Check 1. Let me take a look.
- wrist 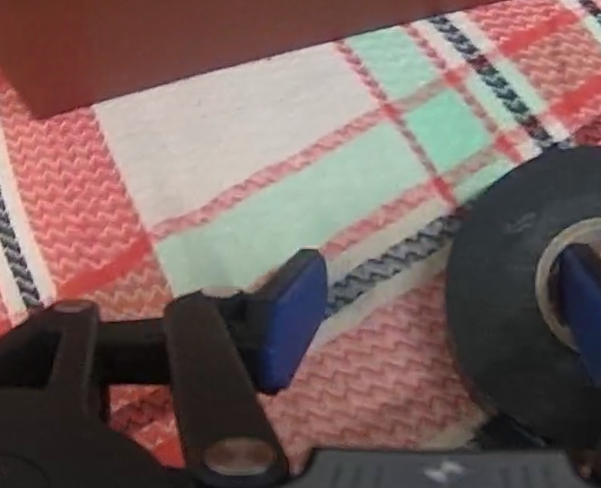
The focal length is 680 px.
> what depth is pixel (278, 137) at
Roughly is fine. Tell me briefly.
The depth of pixel (278, 137) is 198mm.
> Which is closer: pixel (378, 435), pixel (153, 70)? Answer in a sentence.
The nearer to the camera, of pixel (378, 435) and pixel (153, 70), is pixel (378, 435).
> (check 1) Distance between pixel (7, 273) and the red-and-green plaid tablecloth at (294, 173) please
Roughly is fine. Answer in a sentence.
The vector from pixel (7, 273) to the red-and-green plaid tablecloth at (294, 173) has a length of 93mm.
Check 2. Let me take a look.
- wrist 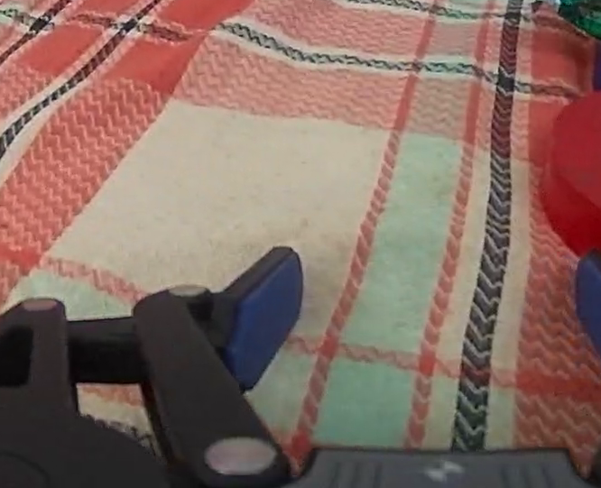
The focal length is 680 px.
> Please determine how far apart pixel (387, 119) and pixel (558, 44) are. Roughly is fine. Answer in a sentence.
The segment joining pixel (387, 119) and pixel (558, 44) has a length of 91mm.
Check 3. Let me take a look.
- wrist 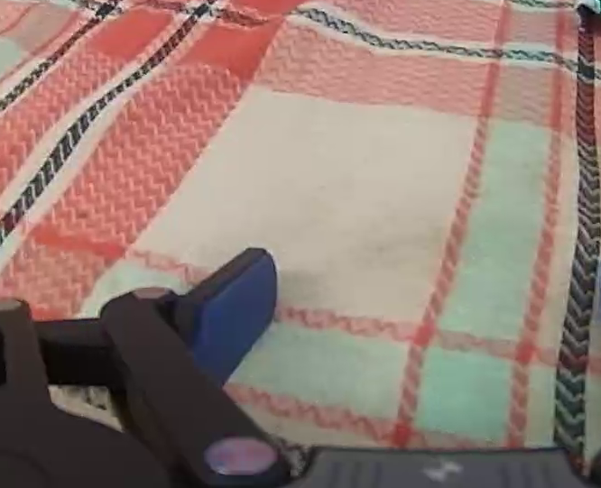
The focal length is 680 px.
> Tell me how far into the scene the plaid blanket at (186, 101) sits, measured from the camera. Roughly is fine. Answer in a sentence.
From the lens, the plaid blanket at (186, 101) is about 219mm away.
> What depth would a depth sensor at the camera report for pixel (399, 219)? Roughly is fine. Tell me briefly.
In camera coordinates, pixel (399, 219) has a depth of 177mm.
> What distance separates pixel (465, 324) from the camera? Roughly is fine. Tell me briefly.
The image puts pixel (465, 324) at a depth of 151mm.
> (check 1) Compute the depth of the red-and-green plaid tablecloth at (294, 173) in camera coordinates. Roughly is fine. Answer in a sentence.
Along the camera's viewing axis, the red-and-green plaid tablecloth at (294, 173) is 192mm out.
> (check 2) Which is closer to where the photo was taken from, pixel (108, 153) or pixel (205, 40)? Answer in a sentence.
Between pixel (108, 153) and pixel (205, 40), the lens is nearest to pixel (108, 153).
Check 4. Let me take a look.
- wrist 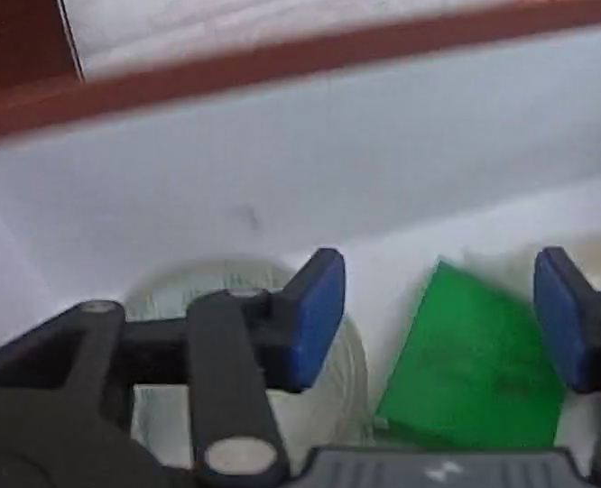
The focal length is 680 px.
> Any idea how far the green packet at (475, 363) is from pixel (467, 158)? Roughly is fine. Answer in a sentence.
Pixel (467, 158) lies at a distance from the green packet at (475, 363) of about 89mm.
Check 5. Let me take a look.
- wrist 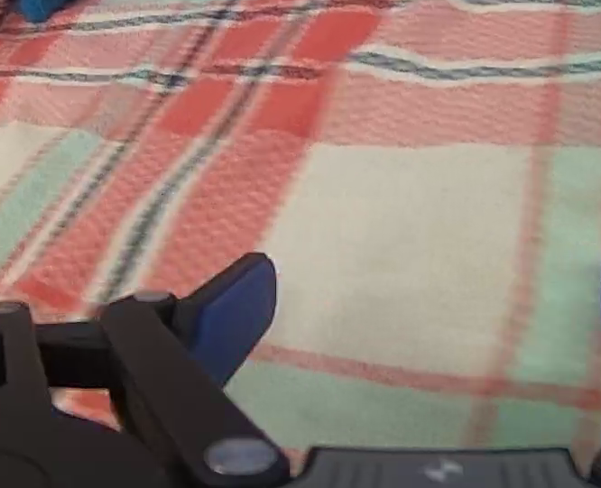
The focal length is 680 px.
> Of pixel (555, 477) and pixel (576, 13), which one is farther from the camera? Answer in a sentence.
Of pixel (576, 13) and pixel (555, 477), the camera is farther from pixel (576, 13).
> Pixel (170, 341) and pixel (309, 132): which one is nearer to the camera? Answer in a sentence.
Weighing pixel (170, 341) against pixel (309, 132) for camera distance, the nearer is pixel (170, 341).
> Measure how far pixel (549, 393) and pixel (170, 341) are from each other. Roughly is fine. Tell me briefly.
The distance separating pixel (549, 393) and pixel (170, 341) is roughly 92mm.
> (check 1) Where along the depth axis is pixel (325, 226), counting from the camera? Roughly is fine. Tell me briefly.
The z-distance from the camera to pixel (325, 226) is 183mm.
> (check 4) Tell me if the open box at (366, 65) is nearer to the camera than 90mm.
no
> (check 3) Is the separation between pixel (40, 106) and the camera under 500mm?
yes
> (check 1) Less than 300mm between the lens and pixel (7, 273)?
yes
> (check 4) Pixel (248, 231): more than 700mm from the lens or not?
no
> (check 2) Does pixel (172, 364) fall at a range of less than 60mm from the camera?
no
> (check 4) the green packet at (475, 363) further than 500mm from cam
no
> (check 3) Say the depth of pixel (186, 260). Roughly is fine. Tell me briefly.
The distance from the camera to pixel (186, 260) is 172mm.
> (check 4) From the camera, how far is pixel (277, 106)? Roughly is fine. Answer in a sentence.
Seen from the camera, pixel (277, 106) lies at a depth of 229mm.
